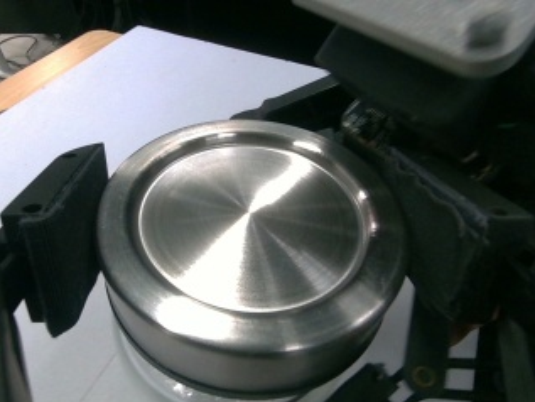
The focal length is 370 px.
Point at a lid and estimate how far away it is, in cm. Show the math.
Pixel: (252, 227)
Opposite edges: (102, 258), (402, 258)
Apparent size = 402 - 102 = 300 px
Actual size ≈ 6.5 cm
Distance from the camera = focal length · actual size / apparent size = 370 · 6.5 / 300 = 8.0 cm
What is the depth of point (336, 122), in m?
0.141
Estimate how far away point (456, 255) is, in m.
0.075
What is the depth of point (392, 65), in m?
0.085
